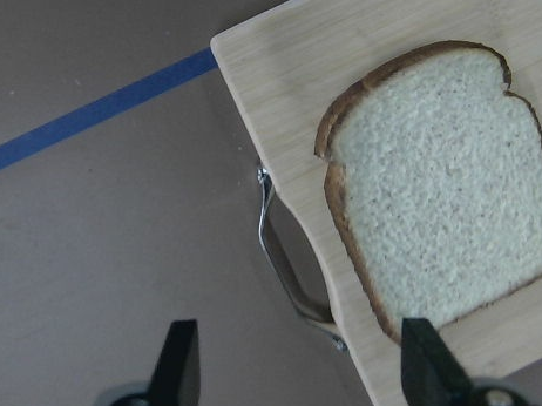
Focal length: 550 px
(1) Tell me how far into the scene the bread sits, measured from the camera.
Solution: 263mm
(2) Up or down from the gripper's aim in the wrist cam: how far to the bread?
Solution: 24mm up
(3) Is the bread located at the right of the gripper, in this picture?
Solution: yes
